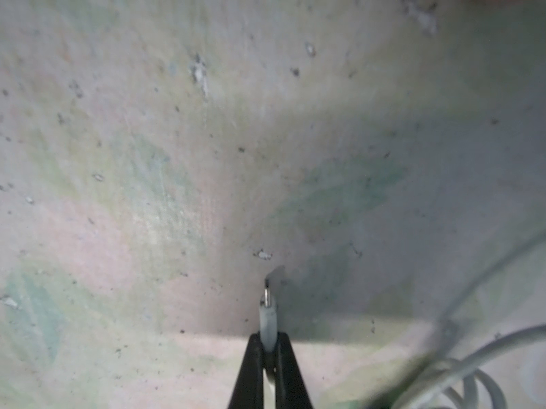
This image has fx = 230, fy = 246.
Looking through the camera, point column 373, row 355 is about 10 centimeters away.
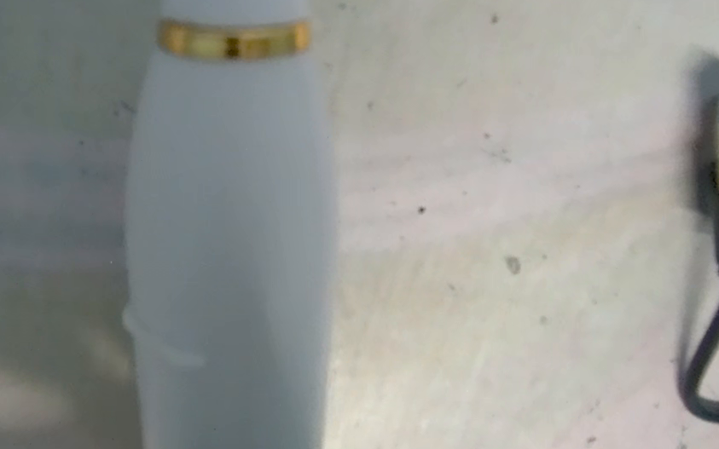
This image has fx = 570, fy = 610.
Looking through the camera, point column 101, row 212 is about 7 centimeters away.
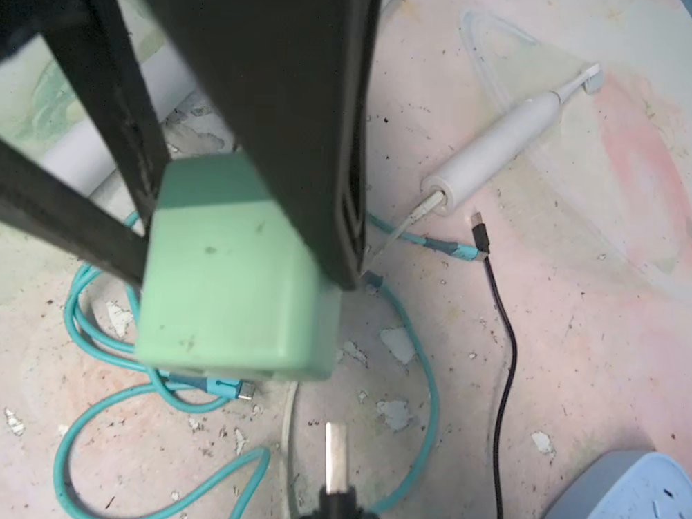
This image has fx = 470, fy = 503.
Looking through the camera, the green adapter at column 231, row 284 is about 10 centimeters away.
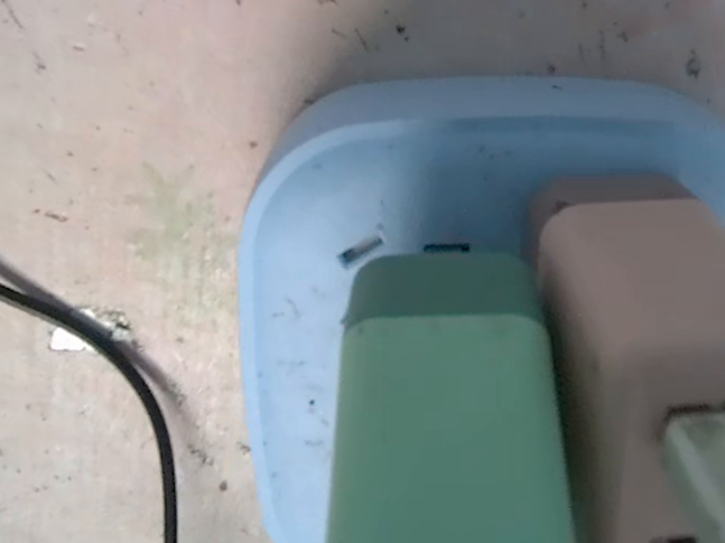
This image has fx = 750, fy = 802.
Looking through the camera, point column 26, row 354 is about 18 centimeters away.
